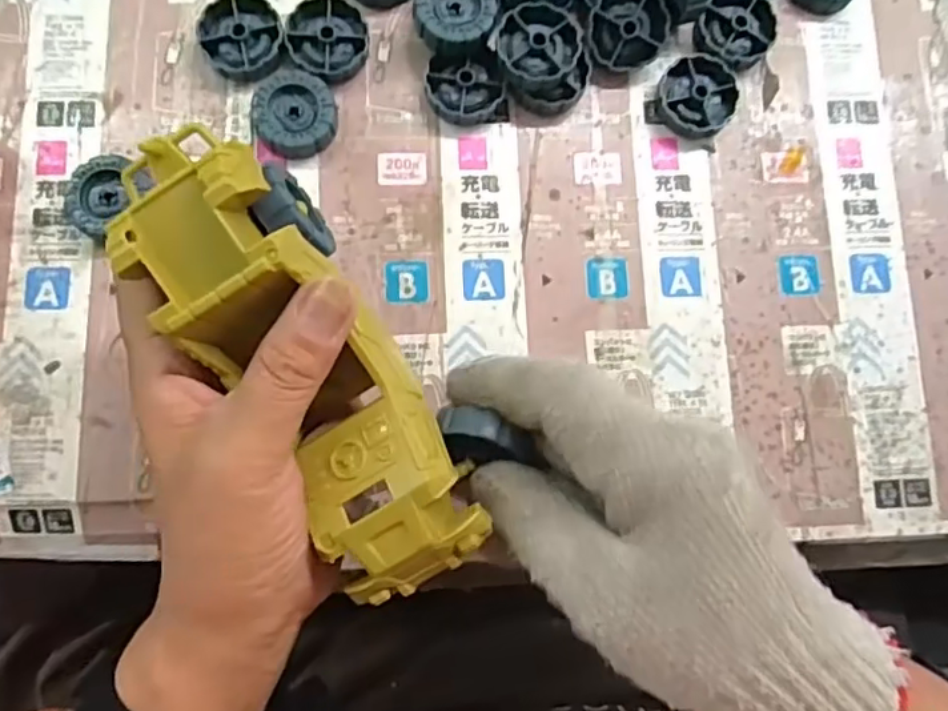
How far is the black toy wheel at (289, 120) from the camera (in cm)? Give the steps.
Edge pixels: (293, 69), (293, 160)
Actual size: about 4.3 cm
Size in the image = 160 - 69 = 91 px
Focal length: about 740 px
Depth = focal length * actual size / size in the image = 740 * 4.3 / 91 = 35.0 cm
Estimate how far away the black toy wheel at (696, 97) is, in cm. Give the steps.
Edge pixels: (697, 54), (696, 140)
Actual size: about 4.3 cm
Size in the image = sqrt((697 - 696)^2 + (140 - 54)^2) = 86 px
Depth = focal length * actual size / size in the image = 740 * 4.3 / 86 = 37.0 cm
